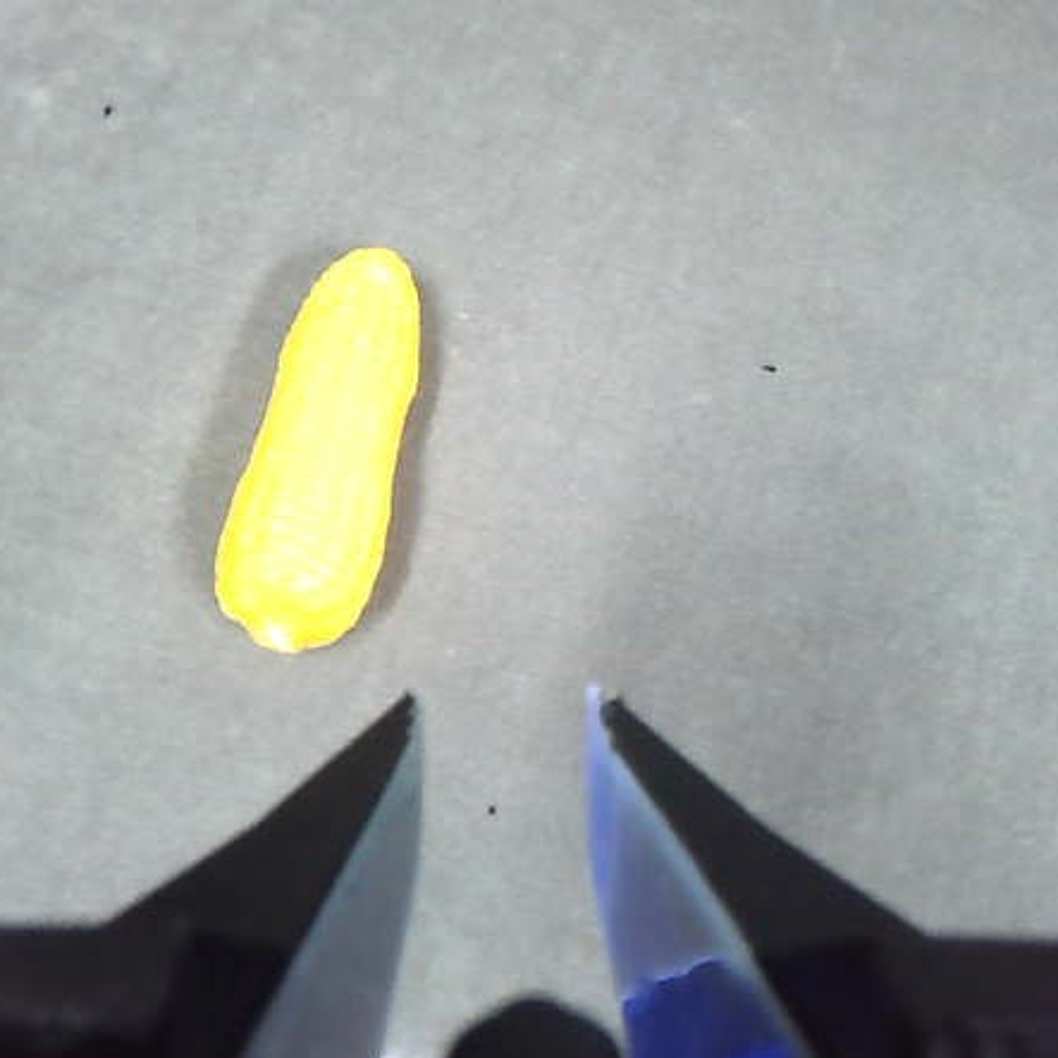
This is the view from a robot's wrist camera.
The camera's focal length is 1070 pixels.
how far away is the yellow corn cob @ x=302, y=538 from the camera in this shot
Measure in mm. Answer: 292
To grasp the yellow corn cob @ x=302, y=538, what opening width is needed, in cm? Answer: 3.9
